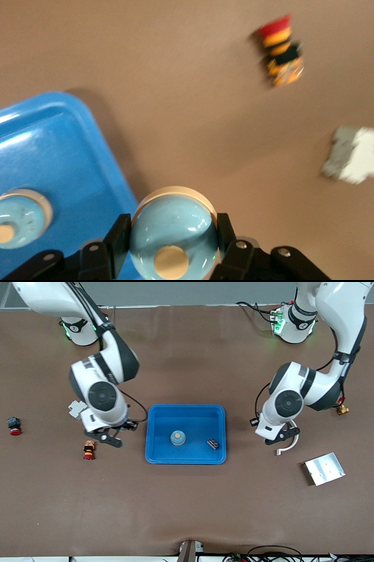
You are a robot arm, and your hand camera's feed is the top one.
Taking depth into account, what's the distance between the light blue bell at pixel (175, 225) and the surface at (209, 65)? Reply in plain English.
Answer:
The distance from the light blue bell at pixel (175, 225) to the surface at (209, 65) is 22.0 centimeters.
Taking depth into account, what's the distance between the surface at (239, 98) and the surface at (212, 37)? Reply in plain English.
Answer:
The distance from the surface at (239, 98) to the surface at (212, 37) is 8.7 centimeters.
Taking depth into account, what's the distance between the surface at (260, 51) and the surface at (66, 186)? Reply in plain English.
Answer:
The distance from the surface at (260, 51) to the surface at (66, 186) is 30.8 centimeters.
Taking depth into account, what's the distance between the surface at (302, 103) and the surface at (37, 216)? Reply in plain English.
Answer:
The distance from the surface at (302, 103) to the surface at (37, 216) is 37.6 centimeters.
